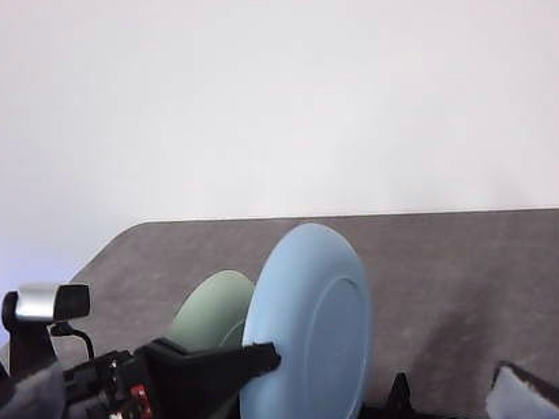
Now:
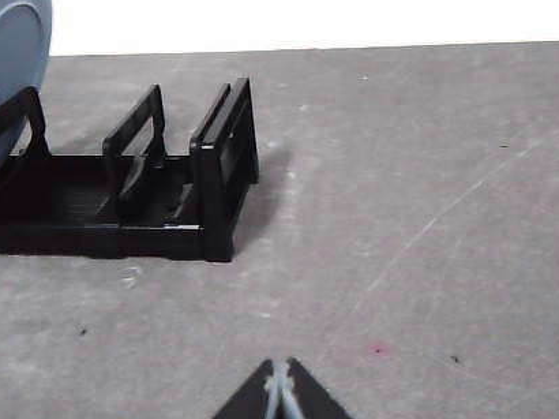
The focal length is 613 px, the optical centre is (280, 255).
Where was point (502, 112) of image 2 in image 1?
out of view
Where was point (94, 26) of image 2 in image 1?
[411, 191]
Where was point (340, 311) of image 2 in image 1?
out of view
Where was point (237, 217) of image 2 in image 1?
out of view
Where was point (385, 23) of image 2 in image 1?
out of view
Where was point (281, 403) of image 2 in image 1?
on the gripper
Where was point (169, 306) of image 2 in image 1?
out of view
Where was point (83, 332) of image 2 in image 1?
out of view
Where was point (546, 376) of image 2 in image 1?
out of view
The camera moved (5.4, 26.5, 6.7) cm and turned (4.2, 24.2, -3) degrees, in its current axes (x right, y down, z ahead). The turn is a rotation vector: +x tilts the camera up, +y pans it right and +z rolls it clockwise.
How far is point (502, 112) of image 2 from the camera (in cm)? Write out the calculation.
Match in image 1: out of view, so can't triangulate
Depth: about 54.5 cm
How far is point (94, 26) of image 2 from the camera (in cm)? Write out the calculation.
Match in image 1: (411, 191)
Lens distortion: small
With the camera's turn undone = (411, 191) rotated by (-4.2, -24.2, 3) degrees = (150, 237)
Shift in y = 237 - 26 = 211 px
Pixels from centre = 237 - 255 = -18 px
Depth = (focal length * move down - pixels from centre * move ahead) / shift = (613 * 26.5 - (-18) * 6.7) / 211 = (16244.5 - (-120.6)) / 211 = 16365.1 / 211 = 77.6 cm
